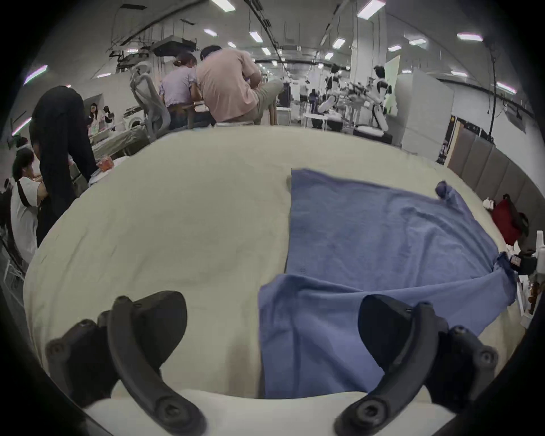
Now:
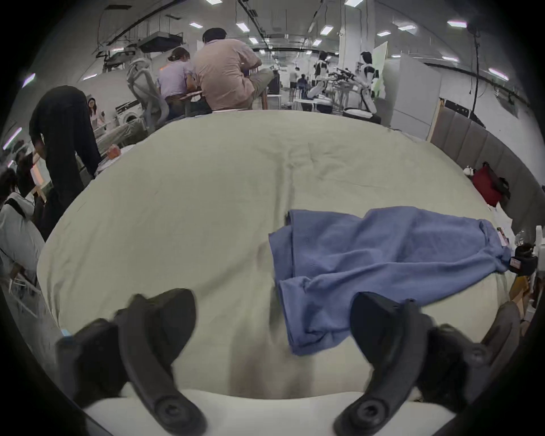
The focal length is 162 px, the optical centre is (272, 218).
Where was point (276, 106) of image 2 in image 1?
[286, 120]
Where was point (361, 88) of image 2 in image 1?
[373, 105]
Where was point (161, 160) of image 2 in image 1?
[134, 191]
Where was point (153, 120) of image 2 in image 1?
[154, 129]
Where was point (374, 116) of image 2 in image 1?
[385, 134]
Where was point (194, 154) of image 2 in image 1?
[168, 190]
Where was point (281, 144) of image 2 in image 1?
[280, 182]
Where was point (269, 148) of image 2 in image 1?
[263, 189]
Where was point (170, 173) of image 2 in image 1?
[134, 219]
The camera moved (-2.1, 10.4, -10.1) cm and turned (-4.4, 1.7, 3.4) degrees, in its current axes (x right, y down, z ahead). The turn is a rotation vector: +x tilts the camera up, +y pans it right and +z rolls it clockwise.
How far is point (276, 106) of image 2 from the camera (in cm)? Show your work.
Match in image 1: (286, 120)
Lens distortion: too large to triangulate
Estimated depth ~ 227.4 cm
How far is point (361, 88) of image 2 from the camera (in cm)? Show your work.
Match in image 1: (373, 105)
Lens distortion: too large to triangulate
Estimated depth ~ 192.7 cm
